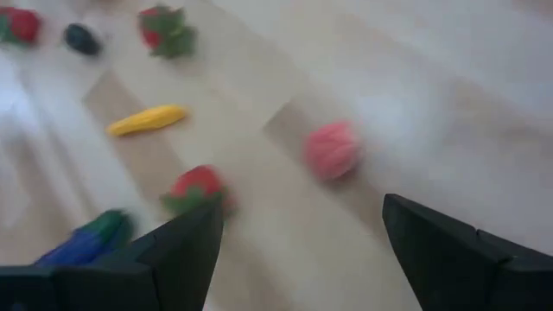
(1) How far does the hand need to go straight ahead to be even with the pink fruit in centimetres? Round it. Don't use digits.
Solution: three centimetres
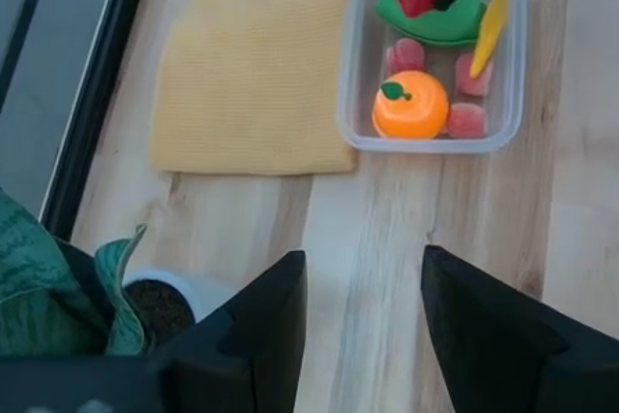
(2) How far does the hand need to go straight ahead to be even with the orange toy fruit in centimetres? Round it. Don't use digits.
Solution: twenty-one centimetres
